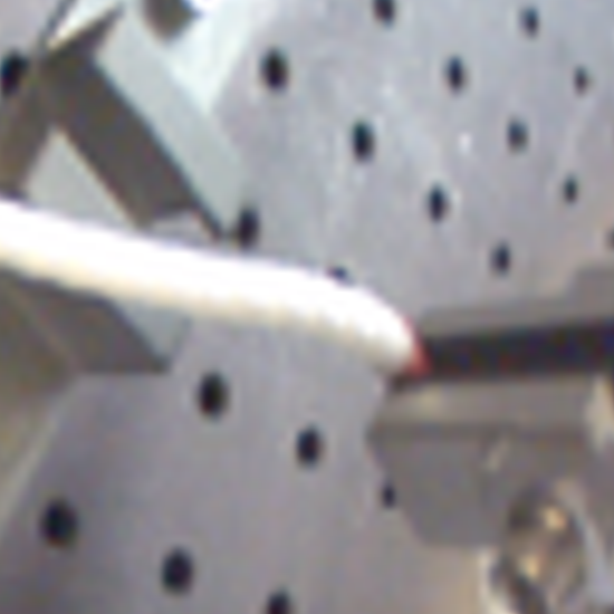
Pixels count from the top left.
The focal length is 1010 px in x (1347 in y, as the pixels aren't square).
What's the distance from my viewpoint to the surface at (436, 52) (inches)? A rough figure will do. 9
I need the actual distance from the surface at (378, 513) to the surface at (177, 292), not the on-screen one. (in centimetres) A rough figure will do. 9
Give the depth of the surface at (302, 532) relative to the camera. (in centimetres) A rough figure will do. 19
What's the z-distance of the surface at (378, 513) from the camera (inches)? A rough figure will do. 8
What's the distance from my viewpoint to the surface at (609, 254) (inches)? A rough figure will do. 11
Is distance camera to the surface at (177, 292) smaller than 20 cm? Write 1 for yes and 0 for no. 1
